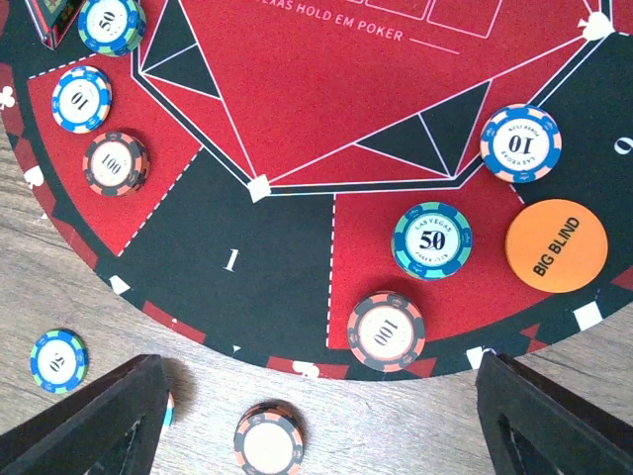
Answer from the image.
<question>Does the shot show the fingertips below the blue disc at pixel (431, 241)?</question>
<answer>Yes.</answer>
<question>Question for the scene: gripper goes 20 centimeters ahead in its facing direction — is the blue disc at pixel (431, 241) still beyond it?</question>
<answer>No.</answer>
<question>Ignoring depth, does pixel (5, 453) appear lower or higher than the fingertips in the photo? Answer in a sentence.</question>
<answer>In the photo, pixel (5, 453) appears lower than the fingertips.</answer>
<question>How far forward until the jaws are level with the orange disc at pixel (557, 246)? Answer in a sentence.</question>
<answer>The along-axis distance from the fingertips to the orange disc at pixel (557, 246) works out to 10.9 centimeters.</answer>
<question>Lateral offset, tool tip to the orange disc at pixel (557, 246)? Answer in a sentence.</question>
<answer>Relative to the jaws, the side-to-side position of the orange disc at pixel (557, 246) is 12.4 centimeters to the right.</answer>
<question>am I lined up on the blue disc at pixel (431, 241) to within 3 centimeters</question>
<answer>No.</answer>
